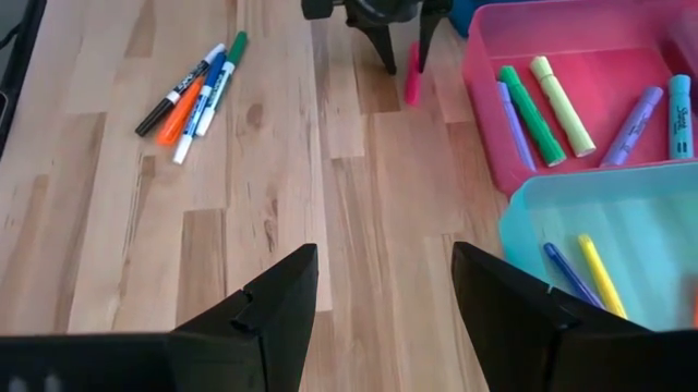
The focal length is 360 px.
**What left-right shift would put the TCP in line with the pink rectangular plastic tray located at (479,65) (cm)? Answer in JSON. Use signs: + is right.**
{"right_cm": 10.7}

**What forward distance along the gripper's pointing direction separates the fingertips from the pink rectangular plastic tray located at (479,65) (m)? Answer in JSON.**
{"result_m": 0.266}

